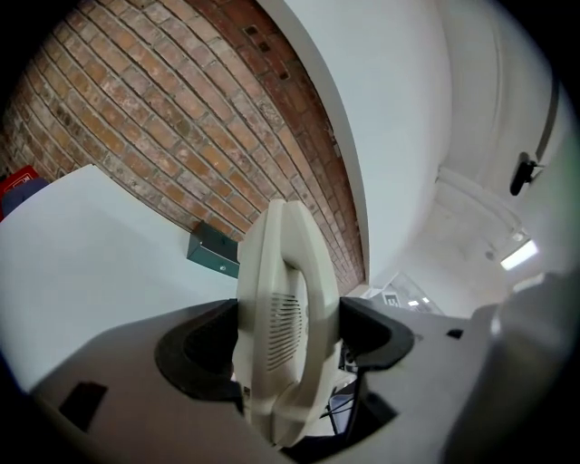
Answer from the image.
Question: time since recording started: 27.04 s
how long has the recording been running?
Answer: it's been running for 27.04 seconds.

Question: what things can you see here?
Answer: an off-white phone handset, gripper fingers, a dark green box, a white surface, a brick wall, a ceiling light, and something red and something dark blue at the left edge.

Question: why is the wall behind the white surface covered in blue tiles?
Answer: it isn't, that wall is made of reddish-brown bricks.

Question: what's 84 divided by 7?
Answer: it's 12

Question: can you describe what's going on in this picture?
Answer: a gripper is holding up an off-white telephone handset in front of a white surface. behind it there's a brick wall with a dark green box near it, and a white ceiling with a bright light off to the right. the view is tilted and curved, with dark corners like a wide-angle lens.

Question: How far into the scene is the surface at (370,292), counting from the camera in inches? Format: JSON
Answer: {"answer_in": 96.1}

